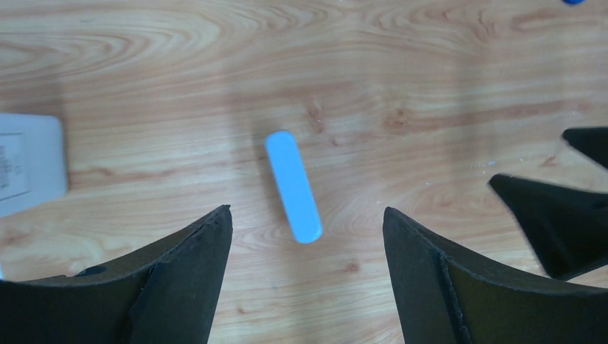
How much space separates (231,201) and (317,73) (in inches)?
6.13

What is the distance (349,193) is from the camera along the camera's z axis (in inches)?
13.14

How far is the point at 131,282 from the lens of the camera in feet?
0.21

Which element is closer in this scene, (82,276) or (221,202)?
(82,276)

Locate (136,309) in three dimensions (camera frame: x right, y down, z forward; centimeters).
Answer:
(-3.7, 2.9, 6.5)

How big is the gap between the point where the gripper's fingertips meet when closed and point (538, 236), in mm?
172

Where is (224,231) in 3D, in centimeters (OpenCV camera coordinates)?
(-3.6, 2.4, 13.3)

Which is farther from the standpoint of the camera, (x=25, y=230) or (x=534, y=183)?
(x=25, y=230)

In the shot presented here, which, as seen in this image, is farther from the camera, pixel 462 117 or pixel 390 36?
pixel 462 117

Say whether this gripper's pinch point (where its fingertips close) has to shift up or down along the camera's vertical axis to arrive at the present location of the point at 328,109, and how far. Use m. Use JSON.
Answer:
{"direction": "up", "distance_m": 0.084}

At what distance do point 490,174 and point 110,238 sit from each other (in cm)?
41.4

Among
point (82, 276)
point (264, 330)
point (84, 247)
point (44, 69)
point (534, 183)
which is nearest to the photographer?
point (82, 276)

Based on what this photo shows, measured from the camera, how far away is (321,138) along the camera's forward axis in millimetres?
320

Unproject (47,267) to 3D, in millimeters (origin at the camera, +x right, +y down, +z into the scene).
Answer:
(-257, 91, 301)

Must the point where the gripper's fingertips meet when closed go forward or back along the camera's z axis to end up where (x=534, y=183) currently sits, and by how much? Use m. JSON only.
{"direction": "forward", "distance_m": 0.056}

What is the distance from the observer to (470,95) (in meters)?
0.34

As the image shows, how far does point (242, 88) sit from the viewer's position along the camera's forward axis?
302mm

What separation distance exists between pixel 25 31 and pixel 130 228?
196mm

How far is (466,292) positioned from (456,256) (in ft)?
0.06

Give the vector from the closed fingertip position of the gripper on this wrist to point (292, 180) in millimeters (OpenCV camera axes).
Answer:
(-14, -12, 129)

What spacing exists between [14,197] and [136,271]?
0.776 feet

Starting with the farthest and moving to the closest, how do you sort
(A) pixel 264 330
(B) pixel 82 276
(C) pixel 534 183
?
(A) pixel 264 330 → (C) pixel 534 183 → (B) pixel 82 276

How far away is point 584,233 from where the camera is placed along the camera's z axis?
180 millimetres

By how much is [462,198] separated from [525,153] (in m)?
0.09

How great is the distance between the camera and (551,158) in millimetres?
362

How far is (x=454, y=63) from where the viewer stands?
328 mm

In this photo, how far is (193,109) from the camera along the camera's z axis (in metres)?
0.30
